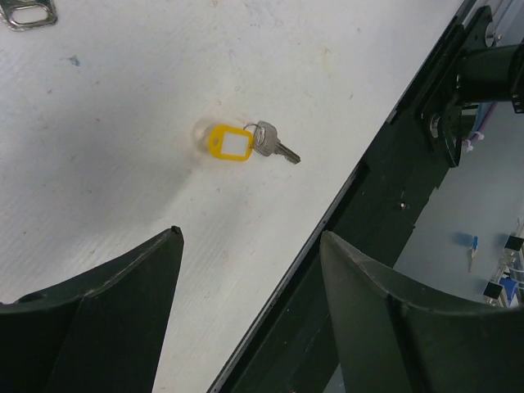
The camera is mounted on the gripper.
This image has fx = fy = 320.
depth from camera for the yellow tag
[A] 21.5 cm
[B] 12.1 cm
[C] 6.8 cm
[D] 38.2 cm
[A]
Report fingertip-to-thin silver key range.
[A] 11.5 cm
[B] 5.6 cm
[A]
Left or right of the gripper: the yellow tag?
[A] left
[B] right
[A]
